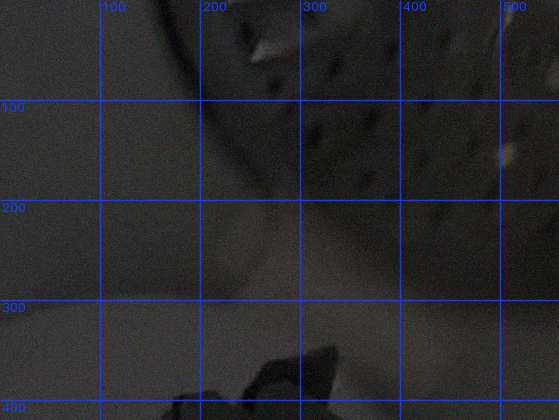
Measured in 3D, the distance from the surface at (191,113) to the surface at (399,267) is 21.4 cm.
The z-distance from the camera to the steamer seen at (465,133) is 33.5 cm.
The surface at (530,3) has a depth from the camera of 33.3 cm.
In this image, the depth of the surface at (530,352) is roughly 50.4 cm.
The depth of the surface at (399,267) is 28.2 cm.
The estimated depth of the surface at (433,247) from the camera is 33.8 cm.
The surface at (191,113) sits 46.4 cm from the camera.
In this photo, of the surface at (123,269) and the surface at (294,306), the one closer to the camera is the surface at (294,306).
